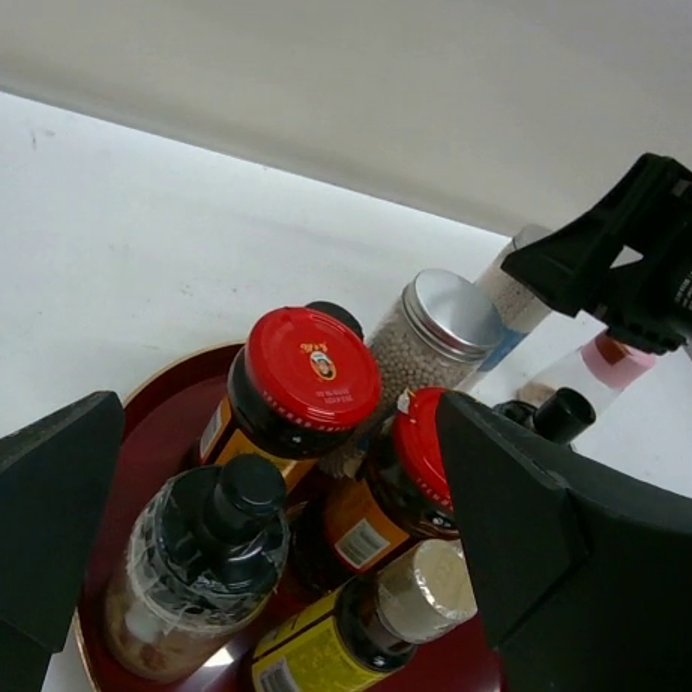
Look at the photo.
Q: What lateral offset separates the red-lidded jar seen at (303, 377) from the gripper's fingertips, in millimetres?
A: 8 millimetres to the right
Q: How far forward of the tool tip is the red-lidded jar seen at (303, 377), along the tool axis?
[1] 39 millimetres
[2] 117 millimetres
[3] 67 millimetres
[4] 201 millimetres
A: 3
